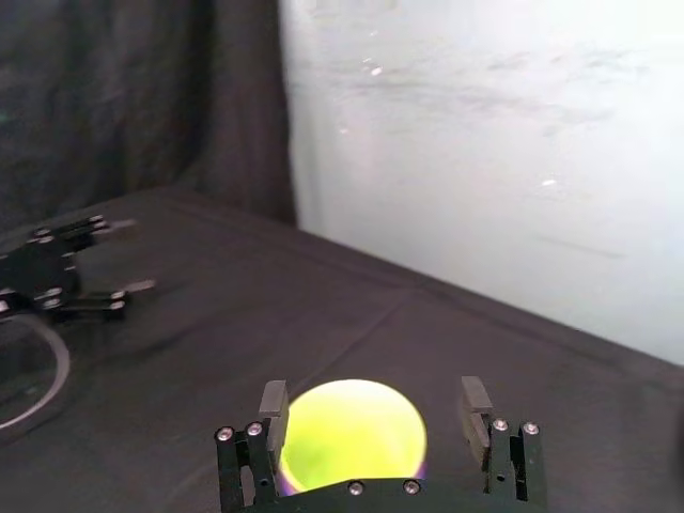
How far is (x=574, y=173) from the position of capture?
1.902 feet

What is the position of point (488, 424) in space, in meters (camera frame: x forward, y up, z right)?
(0.154, -0.060, 0.053)

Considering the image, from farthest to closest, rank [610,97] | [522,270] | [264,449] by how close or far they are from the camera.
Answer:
1. [522,270]
2. [610,97]
3. [264,449]

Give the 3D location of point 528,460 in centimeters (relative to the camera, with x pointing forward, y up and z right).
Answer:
(14.0, -6.6, 6.1)

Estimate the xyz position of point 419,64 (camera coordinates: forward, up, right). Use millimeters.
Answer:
(671, 318, 118)

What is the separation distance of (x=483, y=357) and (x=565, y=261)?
0.354m

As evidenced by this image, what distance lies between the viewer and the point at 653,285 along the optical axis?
0.569m

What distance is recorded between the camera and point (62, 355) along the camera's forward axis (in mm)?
343

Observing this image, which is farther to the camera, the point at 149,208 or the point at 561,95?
the point at 149,208

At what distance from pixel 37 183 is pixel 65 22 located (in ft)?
0.805

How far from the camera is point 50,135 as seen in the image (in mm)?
653

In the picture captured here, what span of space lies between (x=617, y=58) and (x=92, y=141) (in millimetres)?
773

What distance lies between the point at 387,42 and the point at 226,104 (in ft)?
1.081

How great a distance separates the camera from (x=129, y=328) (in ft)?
1.409

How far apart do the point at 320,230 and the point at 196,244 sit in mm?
447

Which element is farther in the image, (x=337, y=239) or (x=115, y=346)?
(x=337, y=239)

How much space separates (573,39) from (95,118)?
71.4 cm

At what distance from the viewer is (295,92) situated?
880 mm

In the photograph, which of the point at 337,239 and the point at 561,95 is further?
the point at 337,239

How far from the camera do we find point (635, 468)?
0.273 metres

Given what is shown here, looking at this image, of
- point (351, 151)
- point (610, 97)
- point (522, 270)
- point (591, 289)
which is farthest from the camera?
point (351, 151)

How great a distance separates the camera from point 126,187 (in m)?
0.765

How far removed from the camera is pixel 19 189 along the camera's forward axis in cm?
65.4
